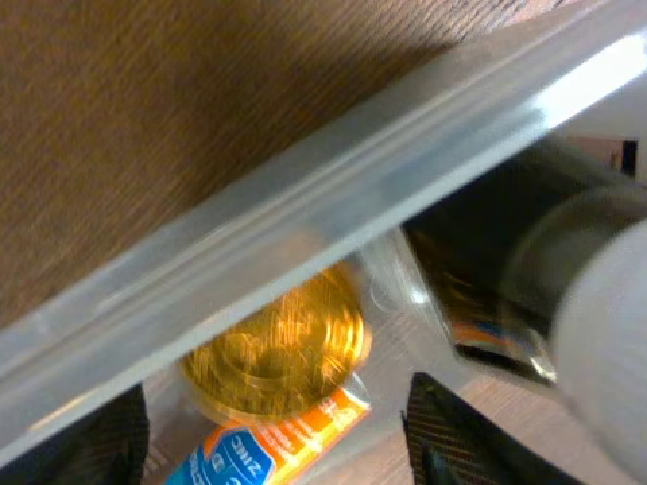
Along the gripper's pointing direction, the gold-lidded jar lies ahead of the fingertips by 0.043m.
The lateral move that lines the hand up with the gold-lidded jar is 0.004m to the left.
